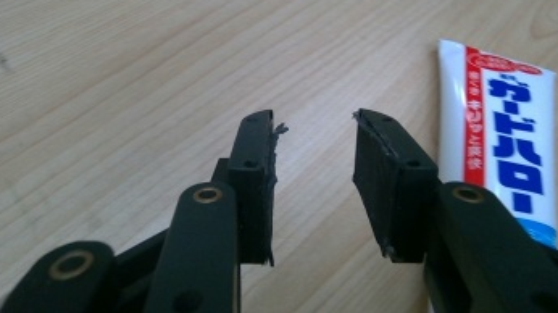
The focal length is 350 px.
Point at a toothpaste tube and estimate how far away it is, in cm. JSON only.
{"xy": [495, 155], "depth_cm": 13.7}
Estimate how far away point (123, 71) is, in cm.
17.7
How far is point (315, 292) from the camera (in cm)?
13.8
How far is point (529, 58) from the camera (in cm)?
19.1
